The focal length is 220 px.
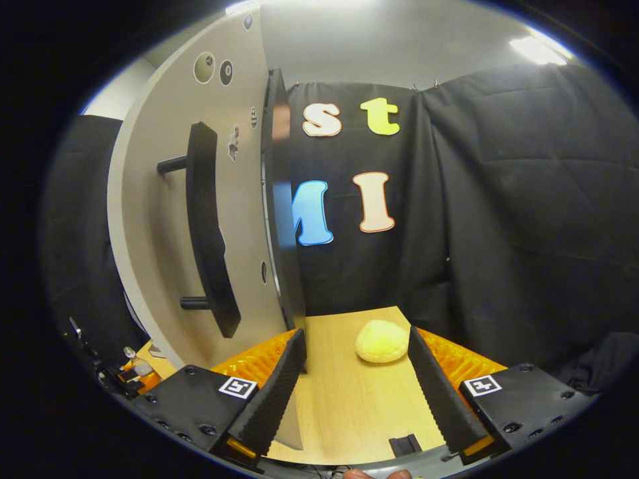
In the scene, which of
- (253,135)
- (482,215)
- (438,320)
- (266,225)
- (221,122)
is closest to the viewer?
(221,122)

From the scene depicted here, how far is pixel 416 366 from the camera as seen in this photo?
0.10m

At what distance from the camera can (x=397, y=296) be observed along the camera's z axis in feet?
3.07

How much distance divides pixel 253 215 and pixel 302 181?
22.44 inches

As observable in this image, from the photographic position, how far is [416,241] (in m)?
0.89

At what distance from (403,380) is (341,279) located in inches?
21.38

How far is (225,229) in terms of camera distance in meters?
0.21

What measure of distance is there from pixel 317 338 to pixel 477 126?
3.820ft

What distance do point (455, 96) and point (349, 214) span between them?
2.866 ft

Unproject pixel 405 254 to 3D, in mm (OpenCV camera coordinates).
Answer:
(393, 78, 915)

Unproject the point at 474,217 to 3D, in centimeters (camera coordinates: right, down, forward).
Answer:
(58.9, -10.4, 65.5)

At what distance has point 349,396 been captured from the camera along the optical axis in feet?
1.39

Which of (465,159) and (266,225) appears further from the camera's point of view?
(465,159)

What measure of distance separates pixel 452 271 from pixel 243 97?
3.041 ft

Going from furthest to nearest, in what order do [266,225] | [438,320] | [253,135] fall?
[438,320]
[266,225]
[253,135]

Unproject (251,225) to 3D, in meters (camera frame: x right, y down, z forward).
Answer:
(-0.103, -0.023, 0.312)

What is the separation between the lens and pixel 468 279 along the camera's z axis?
2.212 ft

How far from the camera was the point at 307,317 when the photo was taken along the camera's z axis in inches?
33.39

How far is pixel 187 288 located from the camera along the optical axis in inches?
5.44

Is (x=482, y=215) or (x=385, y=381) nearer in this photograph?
(x=385, y=381)

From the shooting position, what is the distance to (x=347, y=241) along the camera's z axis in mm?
886

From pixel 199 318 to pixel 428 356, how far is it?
6.48 inches

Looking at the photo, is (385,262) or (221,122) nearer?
(221,122)
